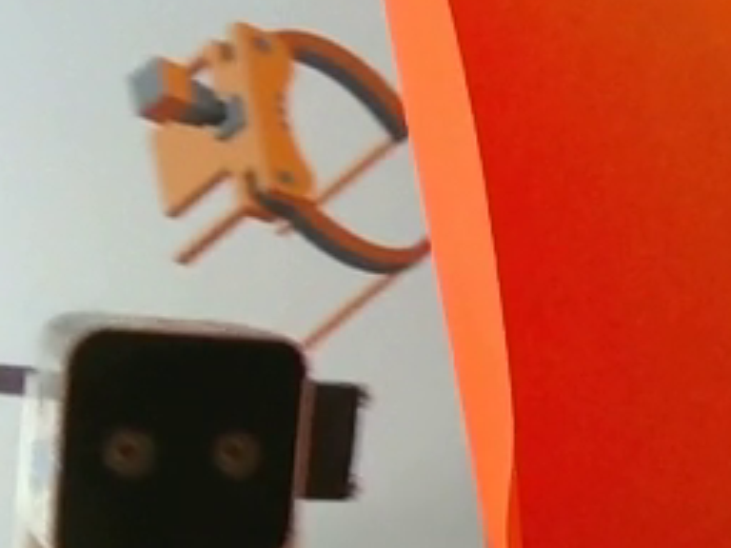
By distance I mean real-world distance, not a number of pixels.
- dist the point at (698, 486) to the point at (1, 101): 578 millimeters
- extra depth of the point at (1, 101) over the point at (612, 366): 523 millimeters
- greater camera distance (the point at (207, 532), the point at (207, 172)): The point at (207, 172)
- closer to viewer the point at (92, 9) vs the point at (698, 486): The point at (698, 486)
